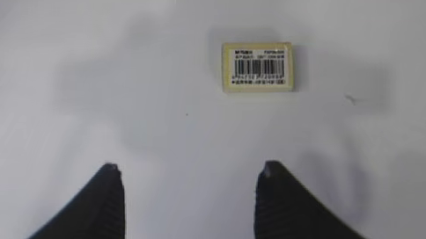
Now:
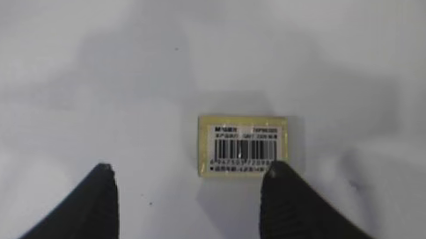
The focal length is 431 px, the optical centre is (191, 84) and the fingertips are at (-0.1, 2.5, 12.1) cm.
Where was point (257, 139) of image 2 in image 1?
[268, 58]
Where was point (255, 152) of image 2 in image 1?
[267, 68]
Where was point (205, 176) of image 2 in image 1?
[228, 88]
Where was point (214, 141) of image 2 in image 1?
[234, 61]
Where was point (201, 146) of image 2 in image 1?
[224, 65]
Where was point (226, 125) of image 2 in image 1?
[244, 49]
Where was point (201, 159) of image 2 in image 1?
[225, 75]
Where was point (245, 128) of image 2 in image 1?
[258, 51]
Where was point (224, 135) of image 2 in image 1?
[242, 57]
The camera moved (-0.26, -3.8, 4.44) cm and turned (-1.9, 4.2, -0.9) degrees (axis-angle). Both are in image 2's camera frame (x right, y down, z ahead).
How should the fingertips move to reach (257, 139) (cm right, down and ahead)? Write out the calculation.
Same point in image 1: (268, 58)
Lens distortion: small
With the camera's turn undone = (268, 58) rotated by (1.9, -4.2, 0.9) degrees = (236, 45)
Shift in y = 45 − 139 = -94 px
Pixels from centre = 45 − 84 = -39 px
Depth = (focal length × move down − pixels from centre × move ahead) ÷ shift = (431 × (-3.8) − (-39) × 4.44) ÷ (-94) = (-1637.8 − (-173.16)) ÷ (-94) = -1464.64 ÷ (-94) = 15.6 cm
Right of the camera = (x − centre x) × depth ÷ focal length = (257 − 191) × 15.6 ÷ 431 = 2.4 cm
Down from the camera = (y − centre y) × depth ÷ focal length = (139 − 84) × 15.6 ÷ 431 = 2.0 cm
From the fingertips = (right, down, depth) − fingertips = (2.4, 2.0, 15.6) − (-0.1, 2.5, 12.1) = (2.5, -0.5, 3.5) cm
Is that point where the fingertips would close? no
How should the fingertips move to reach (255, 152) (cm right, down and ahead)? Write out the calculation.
Same point in image 1: (267, 68)
Lens distortion: small
With the camera's turn undone = (267, 68) rotated by (1.9, -4.2, 0.9) degrees = (235, 55)
Shift in y = 55 − 152 = -97 px
Pixels from centre = 55 − 84 = -29 px
Depth = (focal length × move down − pixels from centre × move ahead) ÷ shift = (431 × (-3.8) − (-29) × 4.44) ÷ (-97) = (-1637.8 − (-128.76)) ÷ (-97) = -1509.04 ÷ (-97) = 15.6 cm
Right of the camera = (x − centre x) × depth ÷ focal length = (255 − 191) × 15.6 ÷ 431 = 2.3 cm
Down from the camera = (y − centre y) × depth ÷ focal length = (152 − 84) × 15.6 ÷ 431 = 2.5 cm
From the fingertips = (right, down, depth) − fingertips = (2.3, 2.5, 15.6) − (-0.1, 2.5, 12.1) = (2.4, 0.0, 3.5) cm
Is that point where the fingertips would close? no
